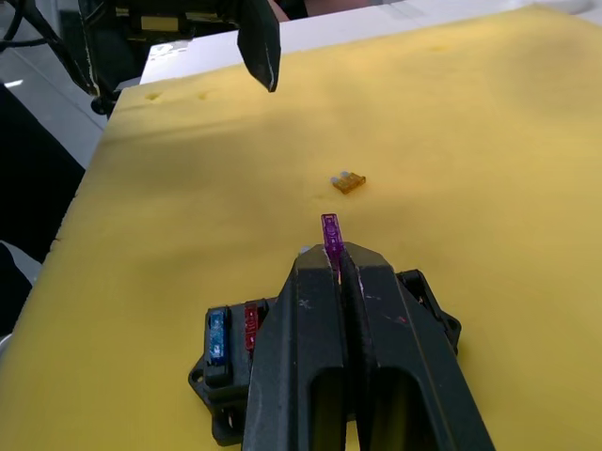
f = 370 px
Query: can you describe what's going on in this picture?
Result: a dark gripper reaches in from the bottom of the view over a yellow work surface, with a small coloured piece at its tip. a black plastic holder sits partly hidden beneath it, and another small piece lies on its own further up the surface. part of another dark device shows at the top left.
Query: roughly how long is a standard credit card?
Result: about 8.5 cm
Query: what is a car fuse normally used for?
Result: it protects an electrical circuit by breaking it when too much current flows.
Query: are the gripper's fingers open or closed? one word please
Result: closed
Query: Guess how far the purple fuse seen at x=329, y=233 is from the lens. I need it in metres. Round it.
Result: Approx. 0.10 m
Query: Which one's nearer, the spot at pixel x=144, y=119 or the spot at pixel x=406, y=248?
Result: The spot at pixel x=406, y=248
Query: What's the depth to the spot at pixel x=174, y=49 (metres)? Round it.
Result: Approx. 0.52 m
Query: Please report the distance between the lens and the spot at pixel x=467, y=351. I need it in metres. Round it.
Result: Approx. 0.15 m
